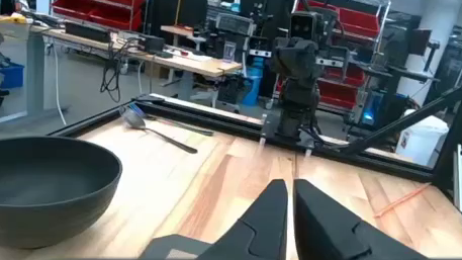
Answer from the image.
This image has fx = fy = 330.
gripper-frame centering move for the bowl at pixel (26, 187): 27.6 cm left and 12.0 cm down
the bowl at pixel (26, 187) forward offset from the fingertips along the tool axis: 22.9 cm
